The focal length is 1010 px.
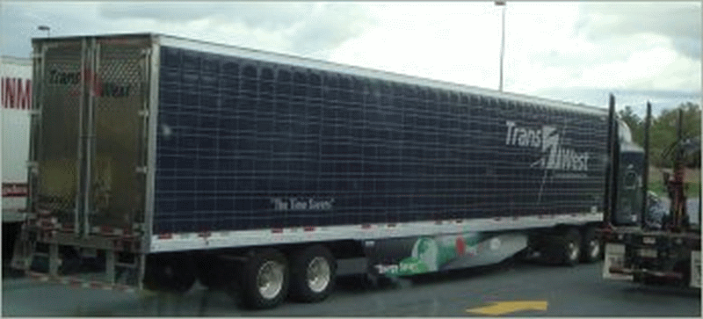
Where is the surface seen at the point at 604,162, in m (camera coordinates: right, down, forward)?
(4.97, 0.05, 19.83)

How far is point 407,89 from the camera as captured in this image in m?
14.0

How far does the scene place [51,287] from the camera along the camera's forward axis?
13328 millimetres

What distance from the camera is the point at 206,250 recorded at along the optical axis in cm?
1142

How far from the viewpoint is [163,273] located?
465 inches

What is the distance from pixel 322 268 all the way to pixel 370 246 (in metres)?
1.07

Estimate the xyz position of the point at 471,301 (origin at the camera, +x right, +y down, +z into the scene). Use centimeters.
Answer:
(157, 187, 1324)

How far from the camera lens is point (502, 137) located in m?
16.2

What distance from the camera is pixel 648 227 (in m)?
15.3

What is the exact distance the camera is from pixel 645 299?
1404 cm

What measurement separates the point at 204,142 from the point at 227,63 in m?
0.94

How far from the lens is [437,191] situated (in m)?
14.7

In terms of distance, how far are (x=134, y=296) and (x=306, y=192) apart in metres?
2.60

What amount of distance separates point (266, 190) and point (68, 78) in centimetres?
259

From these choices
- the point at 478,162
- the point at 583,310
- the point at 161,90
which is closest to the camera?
the point at 161,90

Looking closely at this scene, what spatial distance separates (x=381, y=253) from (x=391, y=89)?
226cm

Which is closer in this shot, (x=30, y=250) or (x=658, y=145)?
(x=30, y=250)

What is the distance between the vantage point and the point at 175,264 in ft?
38.9

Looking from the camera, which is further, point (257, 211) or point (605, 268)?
point (605, 268)

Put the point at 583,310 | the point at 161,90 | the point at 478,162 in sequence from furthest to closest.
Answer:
the point at 478,162, the point at 583,310, the point at 161,90

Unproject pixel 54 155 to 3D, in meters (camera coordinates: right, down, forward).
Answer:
(-3.39, -0.05, 11.51)

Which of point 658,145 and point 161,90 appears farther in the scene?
point 658,145

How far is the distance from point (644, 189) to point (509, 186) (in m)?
2.61
